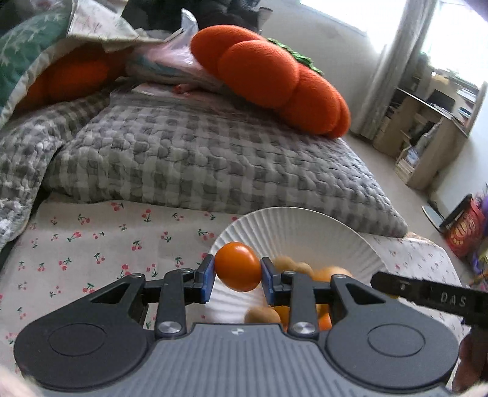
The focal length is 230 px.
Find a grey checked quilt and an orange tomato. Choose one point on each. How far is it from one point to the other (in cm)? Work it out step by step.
Grey checked quilt: pixel (171, 154), depth ≈ 25.9 cm
Orange tomato: pixel (238, 266), depth ≈ 13.8 cm
Difference across the image ≈ 12.7 cm
Depth difference = 25.9 - 13.8 = 12.1 cm
Total distance = sqrt(difference across the image^2 + depth difference^2) = sqrt(12.7^2 + 12.1^2) = 17.5 cm
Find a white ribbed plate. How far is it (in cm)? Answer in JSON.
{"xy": [312, 237], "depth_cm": 25.4}
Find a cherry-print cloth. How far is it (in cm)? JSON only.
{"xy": [72, 250], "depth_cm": 19.6}
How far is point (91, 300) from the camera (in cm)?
6.7
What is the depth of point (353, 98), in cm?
190.9
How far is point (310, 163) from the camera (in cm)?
31.3
